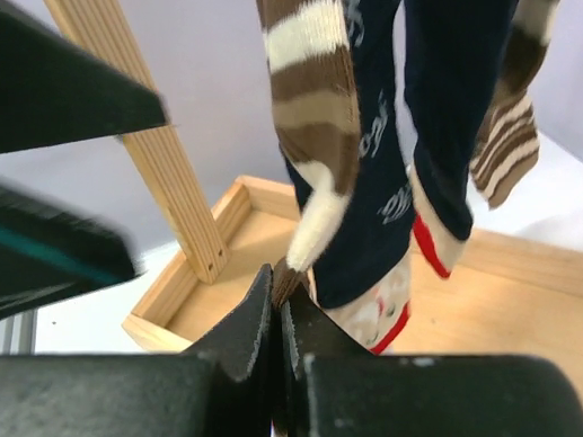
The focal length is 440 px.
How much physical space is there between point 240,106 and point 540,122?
1.368ft

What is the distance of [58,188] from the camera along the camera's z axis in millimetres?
526

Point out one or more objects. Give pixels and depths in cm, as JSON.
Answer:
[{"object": "post", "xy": [164, 160], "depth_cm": 39.8}]

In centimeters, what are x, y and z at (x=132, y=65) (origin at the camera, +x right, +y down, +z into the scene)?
(-12.5, -12.0, 34.2)

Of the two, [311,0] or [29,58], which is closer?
[311,0]

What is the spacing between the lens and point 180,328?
483 millimetres

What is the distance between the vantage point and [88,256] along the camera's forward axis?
0.092 m

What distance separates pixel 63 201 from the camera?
540 millimetres

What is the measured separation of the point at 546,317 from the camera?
424 mm

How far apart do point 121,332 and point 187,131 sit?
0.250 m

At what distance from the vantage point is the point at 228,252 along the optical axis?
0.535 m

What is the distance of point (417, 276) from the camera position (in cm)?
47.8

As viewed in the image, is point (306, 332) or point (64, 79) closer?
point (306, 332)

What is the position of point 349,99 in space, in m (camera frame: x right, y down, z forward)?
(0.012, -0.024, 0.089)

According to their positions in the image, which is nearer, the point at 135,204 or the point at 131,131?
the point at 131,131

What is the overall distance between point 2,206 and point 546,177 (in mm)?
598

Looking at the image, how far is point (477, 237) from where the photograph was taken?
0.445 m

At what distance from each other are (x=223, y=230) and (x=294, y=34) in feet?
1.500
